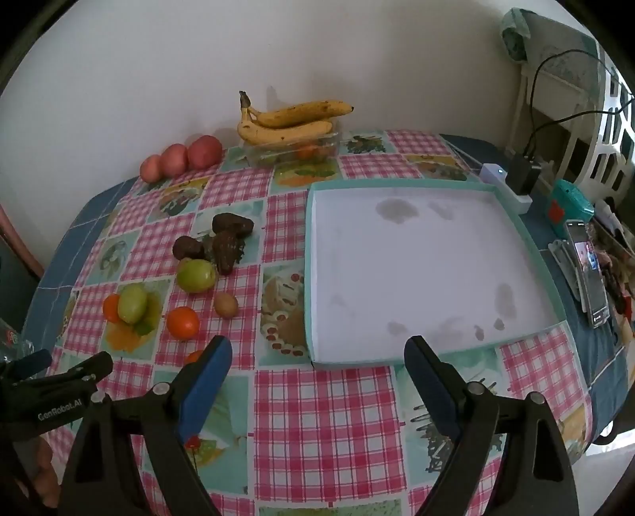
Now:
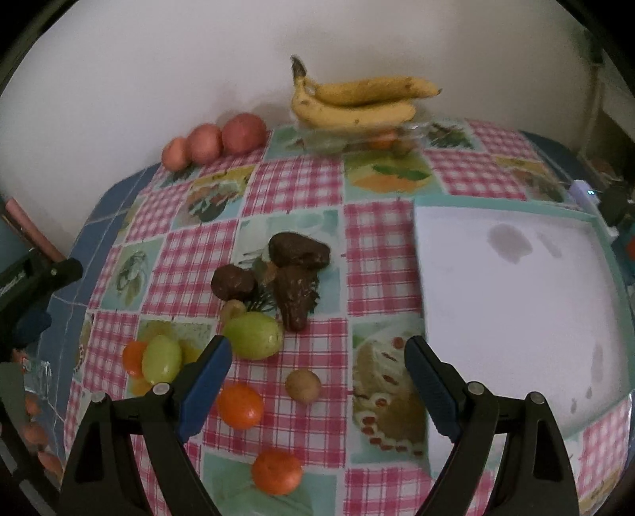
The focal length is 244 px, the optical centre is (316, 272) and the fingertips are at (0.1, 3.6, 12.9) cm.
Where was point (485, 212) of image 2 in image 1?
[374, 190]
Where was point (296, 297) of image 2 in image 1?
[225, 249]
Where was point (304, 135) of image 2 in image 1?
[247, 152]
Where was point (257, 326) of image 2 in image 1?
[198, 267]
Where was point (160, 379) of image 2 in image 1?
[130, 315]
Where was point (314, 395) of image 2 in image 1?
[232, 310]
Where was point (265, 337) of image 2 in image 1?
[203, 274]
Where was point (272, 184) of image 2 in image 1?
[221, 187]
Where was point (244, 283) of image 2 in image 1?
[194, 247]
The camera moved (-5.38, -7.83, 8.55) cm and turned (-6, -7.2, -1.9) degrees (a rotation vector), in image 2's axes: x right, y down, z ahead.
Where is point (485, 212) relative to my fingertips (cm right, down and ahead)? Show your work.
Match in image 1: (374, 190)
Lens distortion: too large to triangulate
Depth by eye ≈ 20.3 cm
Right of the camera ≈ 17.6 cm
Down from the camera ≈ -6.3 cm
Offset = (right, down, depth) - fingertips = (17.6, -6.3, 20.3) - (0.1, 3.6, 12.9) = (17.5, -9.9, 7.4) cm
Is that point where the fingertips would close? no
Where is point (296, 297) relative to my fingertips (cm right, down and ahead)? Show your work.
Match in image 1: (225, 249)
Lens distortion: small
With the camera's turn undone = (225, 249) rotated by (6, 7.2, 1.9) degrees = (259, 222)
Shift in y = 222 - 297 = -75 px
Pixels from centre = 222 - 272 = -50 px
Depth = (focal length * move down - pixels from centre * move ahead) / shift = (244 * (-7.83) - (-50) * 8.55) / (-75) = (-1910.52 - (-427.5)) / (-75) = -1483.02 / (-75) = 19.8 cm
Right of the camera = (x - centre x) * depth / focal length = (296 - 316) * 19.8 / 244 = -1.6 cm
Down from the camera = (y - centre y) * depth / focal length = (297 - 272) * 19.8 / 244 = 2.0 cm
Offset = (right, down, depth) - fingertips = (-1.6, 2.0, 19.8) - (0.1, 3.6, 12.9) = (-1.7, -1.6, 6.9) cm
Is that point where the fingertips would close? no
